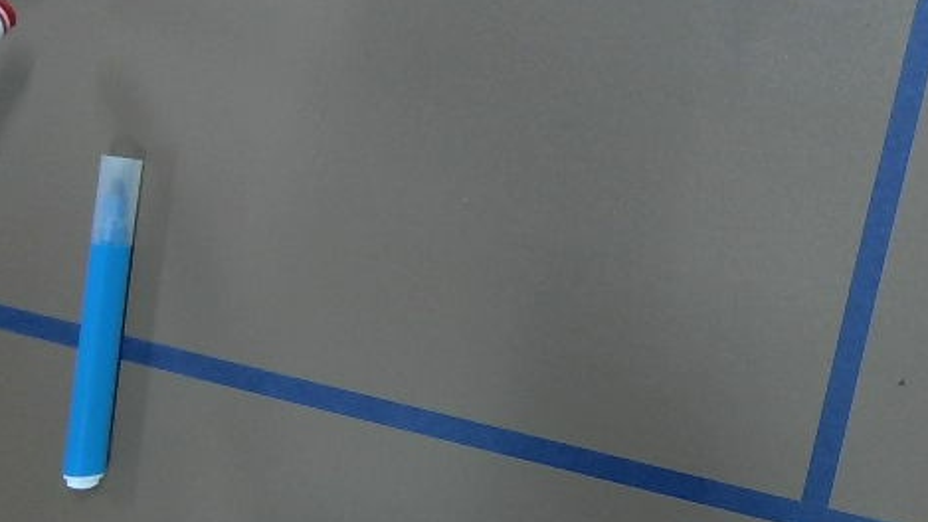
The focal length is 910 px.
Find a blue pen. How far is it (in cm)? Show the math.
Pixel: (99, 325)
Endpoints: (83, 488), (122, 156)
Apparent size = sqrt((122 - 83)**2 + (488 - 156)**2) = 334 px
Physical size ~ 13.2 cm
Distance = focal length * physical size / apparent size = 910 * 13.2 / 334 = 36.0 cm
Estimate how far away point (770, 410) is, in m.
0.344
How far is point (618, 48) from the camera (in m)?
0.351
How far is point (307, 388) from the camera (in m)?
0.363
